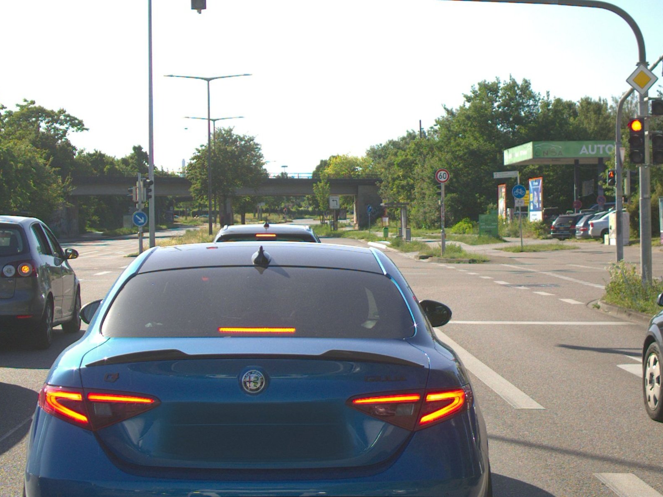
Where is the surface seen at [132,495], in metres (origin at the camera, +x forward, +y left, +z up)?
(4.97, 0.70, -0.86)

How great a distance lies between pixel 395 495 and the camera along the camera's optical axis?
16.3 feet

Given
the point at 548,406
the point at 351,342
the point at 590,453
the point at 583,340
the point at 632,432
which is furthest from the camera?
the point at 583,340

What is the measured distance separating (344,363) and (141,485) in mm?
854

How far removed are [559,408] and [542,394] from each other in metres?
0.88

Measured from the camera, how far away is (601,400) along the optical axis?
12.5 m

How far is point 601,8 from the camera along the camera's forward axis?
25182 millimetres

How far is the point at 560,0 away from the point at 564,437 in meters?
16.0

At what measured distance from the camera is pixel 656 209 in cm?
6291

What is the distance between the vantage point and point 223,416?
4975 millimetres

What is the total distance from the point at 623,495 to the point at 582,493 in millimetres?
261

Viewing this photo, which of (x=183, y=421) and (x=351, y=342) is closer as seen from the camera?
(x=183, y=421)

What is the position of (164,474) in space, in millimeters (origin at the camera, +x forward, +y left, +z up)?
(5042, 594, -800)

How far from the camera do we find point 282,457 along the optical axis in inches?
198

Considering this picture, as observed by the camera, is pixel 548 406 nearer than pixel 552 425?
No

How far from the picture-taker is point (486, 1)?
25.2 metres

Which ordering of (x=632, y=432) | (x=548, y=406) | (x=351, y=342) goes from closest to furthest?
(x=351, y=342), (x=632, y=432), (x=548, y=406)

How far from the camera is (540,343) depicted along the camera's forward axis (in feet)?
60.1

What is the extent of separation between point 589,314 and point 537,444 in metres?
14.0

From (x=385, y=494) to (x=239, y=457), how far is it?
1.75ft

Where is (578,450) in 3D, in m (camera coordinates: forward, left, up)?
(9.68, -1.68, -1.36)

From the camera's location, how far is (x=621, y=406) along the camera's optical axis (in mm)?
12147

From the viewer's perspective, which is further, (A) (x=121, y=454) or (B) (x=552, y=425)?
(B) (x=552, y=425)
